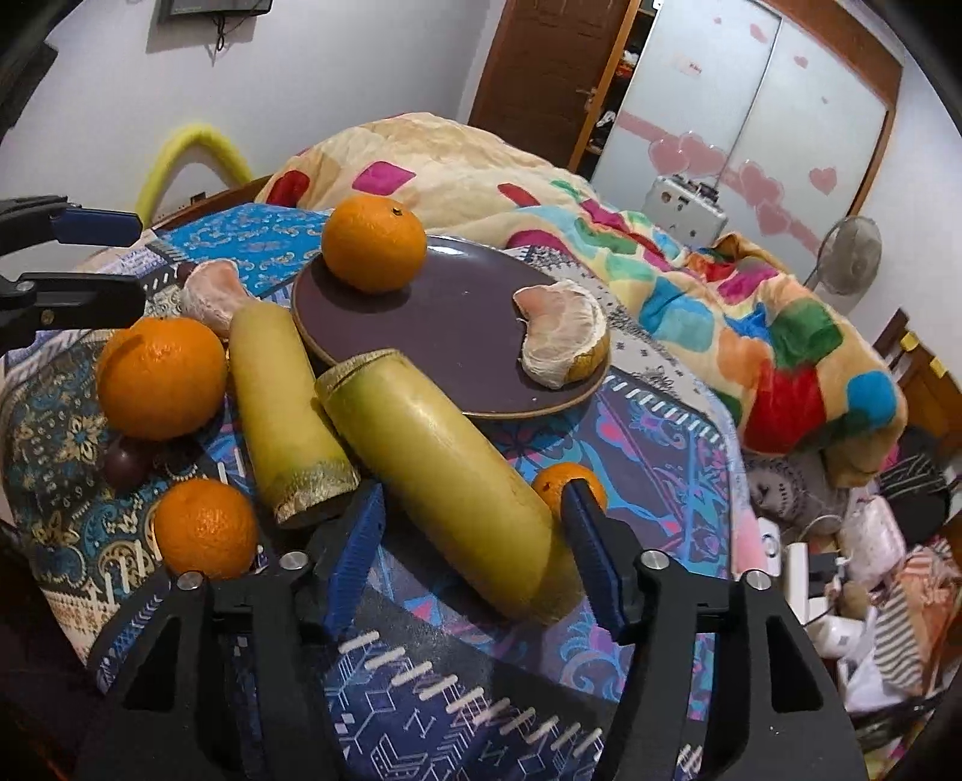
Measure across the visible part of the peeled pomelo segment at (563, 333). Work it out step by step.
Actual size ~ 4.8 cm
Edges: (524, 339), (607, 328)
Size in pixels = sqrt((607 - 524)**2 + (339 - 328)**2) = 84 px
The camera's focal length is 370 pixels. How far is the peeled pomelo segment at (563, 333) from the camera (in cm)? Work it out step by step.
Depth = focal length * actual size / size in pixels = 370 * 4.8 / 84 = 21.1 cm
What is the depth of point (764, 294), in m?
0.540
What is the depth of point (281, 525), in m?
0.102
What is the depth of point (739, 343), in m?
0.439
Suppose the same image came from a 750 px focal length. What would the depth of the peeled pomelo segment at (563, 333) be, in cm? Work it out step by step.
Depth = focal length * actual size / size in pixels = 750 * 4.8 / 84 = 42.9 cm
